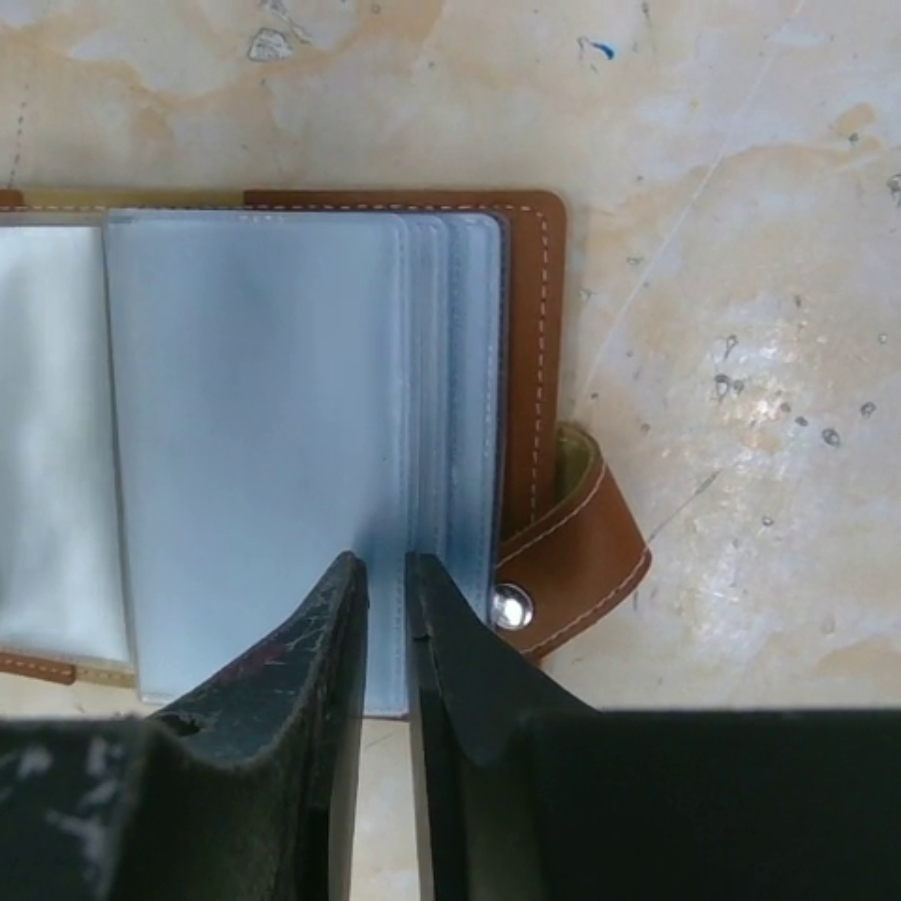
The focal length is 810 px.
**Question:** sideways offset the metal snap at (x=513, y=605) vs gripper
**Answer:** 2.3 cm to the right or so.

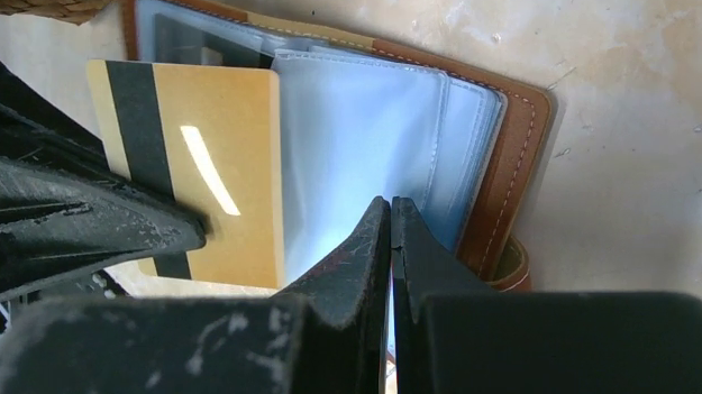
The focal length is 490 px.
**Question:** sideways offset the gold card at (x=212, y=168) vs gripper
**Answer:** 5.7 cm to the left or so.

